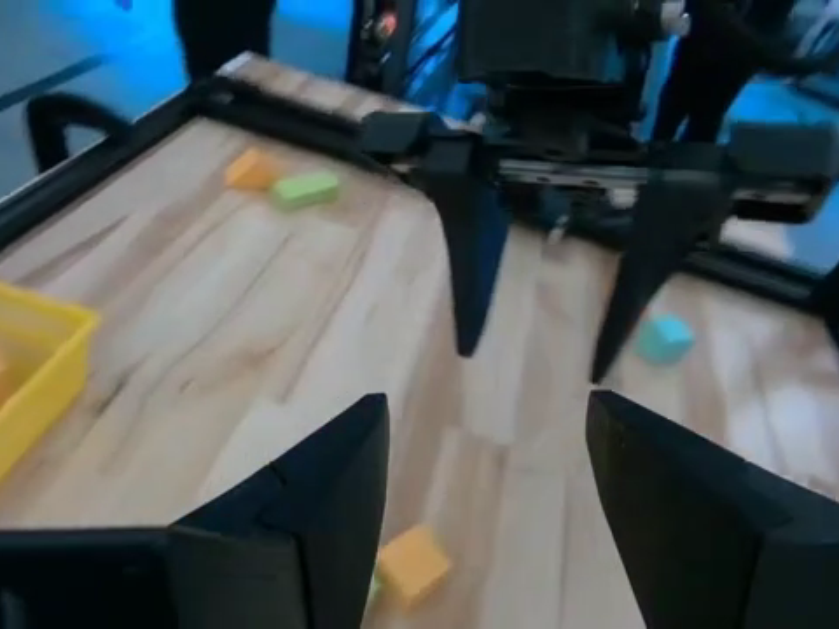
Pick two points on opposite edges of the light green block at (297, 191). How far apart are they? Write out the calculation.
Physical size ≈ 6.4 cm
Edge pixels: (274, 196), (337, 184)
Size in the image = √((337 - 274)² + (196 - 184)²) = 64 px
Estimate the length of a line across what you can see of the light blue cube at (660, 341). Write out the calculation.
Physical size ≈ 4.7 cm
Edge pixels: (644, 359), (682, 320)
Size in the image = √((682 - 644)² + (359 - 320)²) = 54 px
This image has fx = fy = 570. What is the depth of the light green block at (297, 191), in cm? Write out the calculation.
Distance from the camera = focal length × physical size / size in the image = 570 × 6.4 / 64 = 57.0 cm
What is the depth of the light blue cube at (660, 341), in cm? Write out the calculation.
Distance from the camera = focal length × physical size / size in the image = 570 × 4.7 / 54 = 49.6 cm
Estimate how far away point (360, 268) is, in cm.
50.3
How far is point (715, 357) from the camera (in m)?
0.525
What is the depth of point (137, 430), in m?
0.345
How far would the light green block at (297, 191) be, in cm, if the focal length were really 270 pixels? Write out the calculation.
Distance from the camera = focal length × physical size / size in the image = 270 × 6.4 / 64 = 27.0 cm
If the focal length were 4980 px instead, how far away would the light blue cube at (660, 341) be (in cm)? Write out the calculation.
Distance from the camera = focal length × physical size / size in the image = 4980 × 4.7 / 54 = 433.4 cm
